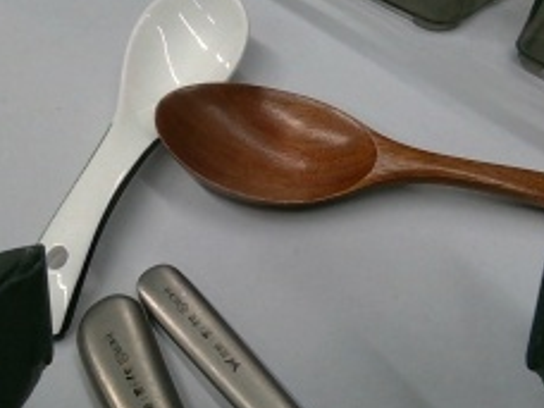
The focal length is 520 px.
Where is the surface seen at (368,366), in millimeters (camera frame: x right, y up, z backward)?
(23, -38, -123)

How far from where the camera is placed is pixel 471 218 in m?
0.150

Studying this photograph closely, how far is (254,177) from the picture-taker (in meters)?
0.147

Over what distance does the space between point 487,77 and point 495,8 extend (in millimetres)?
45

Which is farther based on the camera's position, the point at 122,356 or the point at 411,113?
the point at 411,113

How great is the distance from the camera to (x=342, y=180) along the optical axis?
5.80 inches

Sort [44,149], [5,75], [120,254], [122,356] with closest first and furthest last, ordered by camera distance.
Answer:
[122,356], [120,254], [44,149], [5,75]

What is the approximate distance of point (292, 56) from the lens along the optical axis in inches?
7.83

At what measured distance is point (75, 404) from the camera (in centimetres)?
11.6

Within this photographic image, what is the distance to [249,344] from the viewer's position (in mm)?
126

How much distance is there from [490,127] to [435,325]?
0.076 meters

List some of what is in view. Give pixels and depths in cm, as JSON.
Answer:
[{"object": "brown wooden spoon", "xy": [268, 144], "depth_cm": 15.3}, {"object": "white spoon", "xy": [172, 48], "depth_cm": 17.7}]

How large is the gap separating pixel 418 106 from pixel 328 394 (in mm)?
105

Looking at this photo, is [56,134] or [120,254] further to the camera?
[56,134]

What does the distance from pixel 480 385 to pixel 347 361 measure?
0.030 meters

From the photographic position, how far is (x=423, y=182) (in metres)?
0.150

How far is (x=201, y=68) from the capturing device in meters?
0.171

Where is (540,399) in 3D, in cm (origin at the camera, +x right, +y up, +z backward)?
(6.0, -4.4, -11.8)
